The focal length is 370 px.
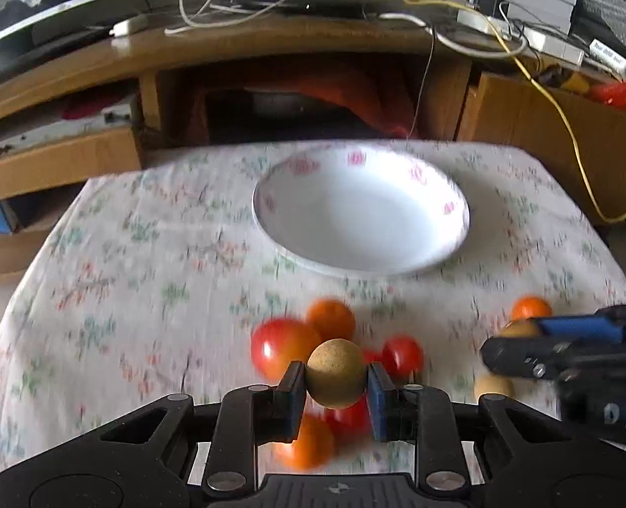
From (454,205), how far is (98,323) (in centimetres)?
31.6

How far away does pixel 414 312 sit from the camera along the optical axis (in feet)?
0.884

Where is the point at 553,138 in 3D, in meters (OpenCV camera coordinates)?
(0.346, -0.178, 0.443)

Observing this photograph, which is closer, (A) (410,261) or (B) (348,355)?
(B) (348,355)

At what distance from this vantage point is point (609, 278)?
27.8cm

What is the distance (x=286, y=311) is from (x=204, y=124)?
318mm

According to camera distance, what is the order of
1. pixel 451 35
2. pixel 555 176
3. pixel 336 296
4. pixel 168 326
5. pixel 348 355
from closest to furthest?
pixel 348 355 < pixel 168 326 < pixel 336 296 < pixel 451 35 < pixel 555 176

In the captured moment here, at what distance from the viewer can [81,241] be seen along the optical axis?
0.313 m

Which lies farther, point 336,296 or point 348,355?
point 336,296

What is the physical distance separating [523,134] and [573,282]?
263 millimetres

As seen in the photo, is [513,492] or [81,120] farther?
[81,120]

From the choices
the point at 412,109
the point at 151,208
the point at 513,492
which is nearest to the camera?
the point at 513,492

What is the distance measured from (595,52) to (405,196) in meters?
0.646

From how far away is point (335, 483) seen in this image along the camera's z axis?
57mm

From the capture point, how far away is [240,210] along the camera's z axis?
0.353 metres

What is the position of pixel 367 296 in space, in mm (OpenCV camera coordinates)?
(41, 32, 281)

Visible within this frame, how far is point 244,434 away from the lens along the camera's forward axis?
0.077 m

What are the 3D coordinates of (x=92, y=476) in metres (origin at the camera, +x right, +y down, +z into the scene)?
(-0.044, 0.041, 0.053)

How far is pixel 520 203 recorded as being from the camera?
1.200 feet

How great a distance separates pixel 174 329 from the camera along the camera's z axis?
0.252 metres

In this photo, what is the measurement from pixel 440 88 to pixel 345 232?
14.49 inches

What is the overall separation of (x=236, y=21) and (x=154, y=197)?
245mm

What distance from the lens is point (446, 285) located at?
288mm
